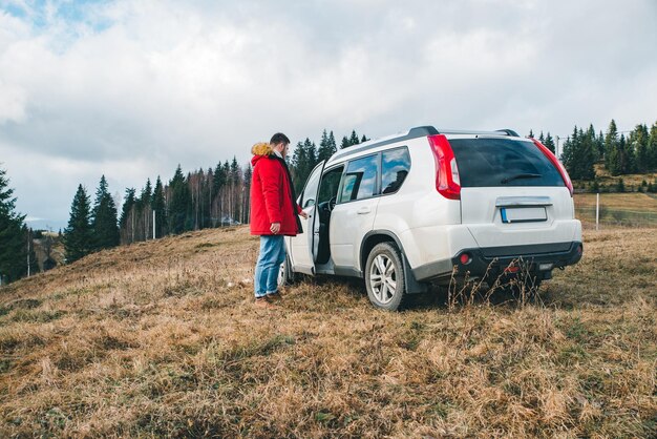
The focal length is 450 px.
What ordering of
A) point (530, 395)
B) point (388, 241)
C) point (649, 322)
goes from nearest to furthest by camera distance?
point (530, 395), point (649, 322), point (388, 241)

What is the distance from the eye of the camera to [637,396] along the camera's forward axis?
8.38 feet

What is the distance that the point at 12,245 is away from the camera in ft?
143

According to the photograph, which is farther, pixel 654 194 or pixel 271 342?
pixel 654 194

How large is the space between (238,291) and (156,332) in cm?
231

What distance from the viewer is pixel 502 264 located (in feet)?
14.0

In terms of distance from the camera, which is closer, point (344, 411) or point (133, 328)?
point (344, 411)

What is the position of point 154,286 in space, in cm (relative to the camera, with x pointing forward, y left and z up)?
(775, 300, -115)

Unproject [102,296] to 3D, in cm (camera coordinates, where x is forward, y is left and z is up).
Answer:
(737, 372, -127)

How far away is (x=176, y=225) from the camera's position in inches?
3004

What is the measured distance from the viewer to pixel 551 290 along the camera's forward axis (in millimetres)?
5941

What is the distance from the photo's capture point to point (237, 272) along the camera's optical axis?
908 centimetres

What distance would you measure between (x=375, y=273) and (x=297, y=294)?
59.2 inches

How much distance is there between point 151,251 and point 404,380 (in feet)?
100.0

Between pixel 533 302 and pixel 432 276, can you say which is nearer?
pixel 432 276

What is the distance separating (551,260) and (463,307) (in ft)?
3.37

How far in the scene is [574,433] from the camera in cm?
230

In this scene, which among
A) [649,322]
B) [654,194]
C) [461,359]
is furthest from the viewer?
[654,194]

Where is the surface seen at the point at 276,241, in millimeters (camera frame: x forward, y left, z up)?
(5664, 656, -272)

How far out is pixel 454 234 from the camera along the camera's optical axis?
13.5 feet

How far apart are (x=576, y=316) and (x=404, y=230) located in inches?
70.9

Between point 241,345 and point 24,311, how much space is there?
16.2ft

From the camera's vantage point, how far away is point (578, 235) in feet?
15.5
